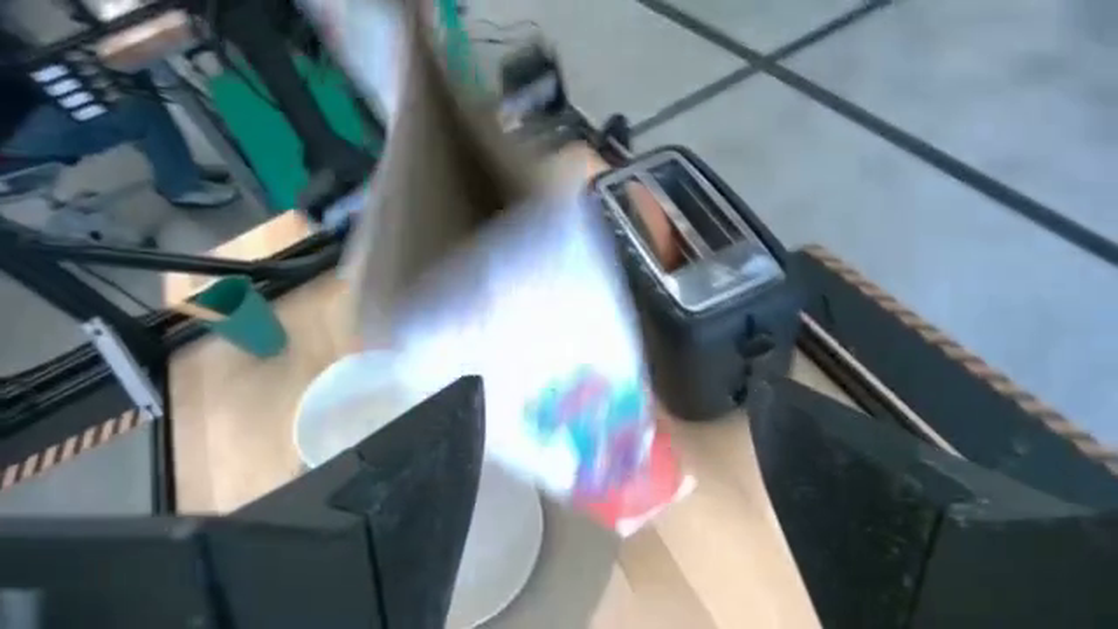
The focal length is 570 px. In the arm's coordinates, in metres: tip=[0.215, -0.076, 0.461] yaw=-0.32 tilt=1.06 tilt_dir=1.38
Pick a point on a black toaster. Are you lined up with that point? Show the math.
Black toaster: at (717, 297)
Going straight down, the gripper lands: below the image
Offset right in the image ≈ 0.063 m
Offset up in the image ≈ 0.259 m
Image right, in the arm's axes = (cos(yaw), sin(yaw)) = (cos(-0.32), sin(-0.32)) = (0.949, -0.315)
Image up, in the arm's axes = (-sin(yaw), cos(yaw)) = (0.315, 0.949)
Move = offset right × image right + offset up × image up = 0.063 × (0.949, -0.315) + 0.259 × (0.315, 0.949) = (0.141, 0.226) m
Target = tip + move = (0.215, -0.076) + (0.141, 0.226) = (0.356, 0.150) m
Distance to move = √(0.141² + 0.226²) = 0.266 m
Lined up (within 0.02 m)? 0.266 ≥ 0.02, so no
